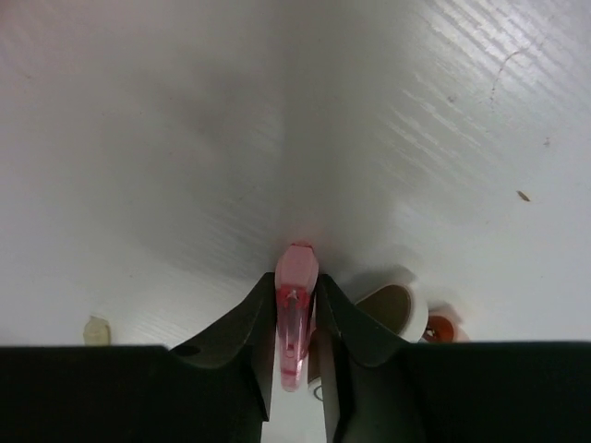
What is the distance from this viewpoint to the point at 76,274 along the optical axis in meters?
0.168

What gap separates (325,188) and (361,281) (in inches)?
1.77

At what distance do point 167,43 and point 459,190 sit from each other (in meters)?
0.095

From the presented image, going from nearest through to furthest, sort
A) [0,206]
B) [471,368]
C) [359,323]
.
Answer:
[471,368], [359,323], [0,206]

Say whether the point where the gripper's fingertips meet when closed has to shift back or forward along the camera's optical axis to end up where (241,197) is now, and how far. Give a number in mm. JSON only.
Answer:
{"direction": "back", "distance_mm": 22}

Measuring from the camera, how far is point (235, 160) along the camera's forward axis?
0.118 meters

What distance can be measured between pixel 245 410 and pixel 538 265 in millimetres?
114

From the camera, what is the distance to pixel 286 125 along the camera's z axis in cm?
10.8

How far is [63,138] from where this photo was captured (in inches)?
4.79

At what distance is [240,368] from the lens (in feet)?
0.199

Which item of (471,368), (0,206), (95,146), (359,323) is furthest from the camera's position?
(0,206)

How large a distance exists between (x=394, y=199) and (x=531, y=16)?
5.8cm

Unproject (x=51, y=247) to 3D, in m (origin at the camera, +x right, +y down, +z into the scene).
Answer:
(-0.111, 0.010, 0.159)

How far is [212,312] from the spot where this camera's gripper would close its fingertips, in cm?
4.9

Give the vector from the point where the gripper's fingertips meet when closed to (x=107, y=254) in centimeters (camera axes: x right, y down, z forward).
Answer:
(-8.1, -0.9, 0.7)

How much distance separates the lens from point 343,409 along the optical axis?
63mm

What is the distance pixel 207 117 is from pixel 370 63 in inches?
1.97

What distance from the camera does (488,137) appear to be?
101 millimetres

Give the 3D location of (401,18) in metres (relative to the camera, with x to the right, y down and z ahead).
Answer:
(0.024, -0.050, 0.087)

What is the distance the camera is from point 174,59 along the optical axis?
0.100m

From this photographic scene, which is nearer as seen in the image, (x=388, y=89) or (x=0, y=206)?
(x=388, y=89)

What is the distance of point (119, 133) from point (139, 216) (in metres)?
0.035

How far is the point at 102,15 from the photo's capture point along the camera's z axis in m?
0.095

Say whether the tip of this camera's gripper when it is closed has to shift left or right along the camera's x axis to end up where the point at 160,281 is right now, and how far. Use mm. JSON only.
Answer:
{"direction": "left", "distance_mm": 61}

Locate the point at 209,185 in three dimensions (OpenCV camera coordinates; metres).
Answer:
(-0.032, -0.014, 0.126)

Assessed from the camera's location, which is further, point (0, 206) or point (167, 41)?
point (0, 206)

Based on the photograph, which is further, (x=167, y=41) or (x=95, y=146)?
(x=95, y=146)
